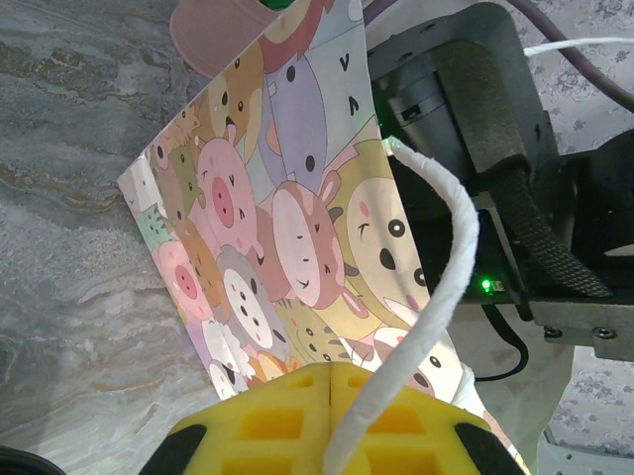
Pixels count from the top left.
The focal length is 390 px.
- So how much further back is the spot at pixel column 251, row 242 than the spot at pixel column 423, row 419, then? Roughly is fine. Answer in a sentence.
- It's 13 cm farther away.
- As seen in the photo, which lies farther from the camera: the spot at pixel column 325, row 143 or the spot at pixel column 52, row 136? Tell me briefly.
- Farther: the spot at pixel column 52, row 136
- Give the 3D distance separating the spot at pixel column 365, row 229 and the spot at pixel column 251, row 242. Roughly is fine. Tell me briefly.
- approx 8 cm
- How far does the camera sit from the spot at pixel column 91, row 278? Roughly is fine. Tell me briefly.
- Estimated at 30 cm.
